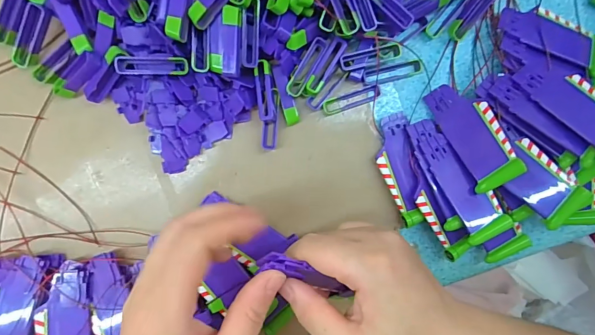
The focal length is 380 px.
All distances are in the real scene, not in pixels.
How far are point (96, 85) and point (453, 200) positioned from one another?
0.919 ft

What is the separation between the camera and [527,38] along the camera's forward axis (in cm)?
28.7

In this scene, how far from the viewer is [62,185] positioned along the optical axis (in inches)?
12.35

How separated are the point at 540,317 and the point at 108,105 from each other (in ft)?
2.726

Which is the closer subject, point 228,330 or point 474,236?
point 228,330

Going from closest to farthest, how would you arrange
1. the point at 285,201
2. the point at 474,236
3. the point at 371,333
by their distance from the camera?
1. the point at 371,333
2. the point at 474,236
3. the point at 285,201

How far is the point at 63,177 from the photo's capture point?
1.032 ft

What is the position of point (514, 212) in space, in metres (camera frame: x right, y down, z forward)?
(0.173, 0.036, 0.286)

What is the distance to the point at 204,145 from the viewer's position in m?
0.305

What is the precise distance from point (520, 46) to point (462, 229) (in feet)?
0.486

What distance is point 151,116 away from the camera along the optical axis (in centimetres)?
29.4

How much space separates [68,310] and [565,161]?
0.388 meters

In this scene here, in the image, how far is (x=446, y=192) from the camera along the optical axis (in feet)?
0.946

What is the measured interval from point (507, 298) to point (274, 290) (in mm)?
396

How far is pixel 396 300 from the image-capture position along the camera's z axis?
0.188 m

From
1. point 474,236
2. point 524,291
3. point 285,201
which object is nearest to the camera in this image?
point 474,236

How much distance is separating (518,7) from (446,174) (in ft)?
0.479

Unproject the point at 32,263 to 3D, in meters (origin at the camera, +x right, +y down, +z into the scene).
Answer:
(-0.198, 0.074, 0.297)

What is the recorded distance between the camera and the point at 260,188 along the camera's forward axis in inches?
12.21

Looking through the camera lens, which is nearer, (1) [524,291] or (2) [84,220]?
(2) [84,220]

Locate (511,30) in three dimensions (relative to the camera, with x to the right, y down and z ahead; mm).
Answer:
(167, -105, 289)

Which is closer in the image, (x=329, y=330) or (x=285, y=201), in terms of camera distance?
(x=329, y=330)

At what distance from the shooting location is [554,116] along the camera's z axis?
263mm
